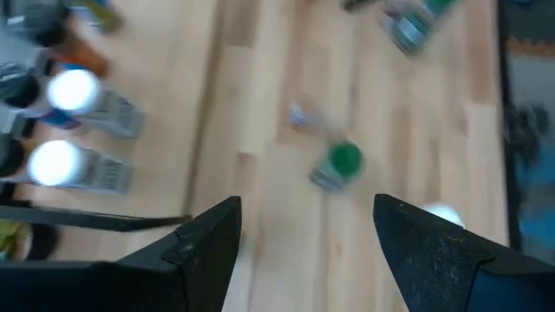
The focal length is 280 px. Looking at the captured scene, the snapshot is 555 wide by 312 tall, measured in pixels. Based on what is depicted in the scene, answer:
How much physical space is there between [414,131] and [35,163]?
1.566 feet

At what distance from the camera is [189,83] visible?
40.0cm

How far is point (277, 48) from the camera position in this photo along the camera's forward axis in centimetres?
46.2

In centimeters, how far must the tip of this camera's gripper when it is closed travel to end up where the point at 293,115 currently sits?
29.0

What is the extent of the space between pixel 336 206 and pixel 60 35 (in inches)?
15.86

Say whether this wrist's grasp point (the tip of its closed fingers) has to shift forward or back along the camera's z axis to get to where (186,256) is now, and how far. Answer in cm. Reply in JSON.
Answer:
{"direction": "back", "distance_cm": 4.8}

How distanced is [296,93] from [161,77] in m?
0.201

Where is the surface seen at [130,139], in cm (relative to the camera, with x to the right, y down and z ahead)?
(-20.3, -2.5, 38.0)

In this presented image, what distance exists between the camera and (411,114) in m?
0.442

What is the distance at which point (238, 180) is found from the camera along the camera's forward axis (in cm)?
41.5

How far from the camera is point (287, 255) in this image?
0.394 meters

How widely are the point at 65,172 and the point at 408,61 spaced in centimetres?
49.3

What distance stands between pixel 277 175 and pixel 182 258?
0.358 m

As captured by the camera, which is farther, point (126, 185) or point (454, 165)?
point (454, 165)

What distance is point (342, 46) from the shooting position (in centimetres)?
46.6

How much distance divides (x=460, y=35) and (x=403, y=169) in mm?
262

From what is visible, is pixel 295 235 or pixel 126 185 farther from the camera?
pixel 295 235

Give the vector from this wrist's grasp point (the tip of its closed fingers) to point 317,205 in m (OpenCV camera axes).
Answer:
(0.046, 0.050, 0.300)

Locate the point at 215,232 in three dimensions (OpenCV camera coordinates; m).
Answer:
(-0.017, 0.020, 0.076)

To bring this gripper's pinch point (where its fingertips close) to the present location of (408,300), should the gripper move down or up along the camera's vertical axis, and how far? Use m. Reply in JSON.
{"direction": "down", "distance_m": 0.023}

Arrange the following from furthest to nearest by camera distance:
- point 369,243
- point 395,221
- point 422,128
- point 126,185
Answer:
point 422,128 → point 369,243 → point 126,185 → point 395,221

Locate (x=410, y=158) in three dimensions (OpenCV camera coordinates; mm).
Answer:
(201, 0, 428)

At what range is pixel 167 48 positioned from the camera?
1.348ft

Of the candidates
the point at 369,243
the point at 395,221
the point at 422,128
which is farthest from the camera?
the point at 422,128

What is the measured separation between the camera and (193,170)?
0.417 meters

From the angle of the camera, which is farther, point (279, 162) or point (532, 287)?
point (279, 162)

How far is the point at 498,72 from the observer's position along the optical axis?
461 millimetres
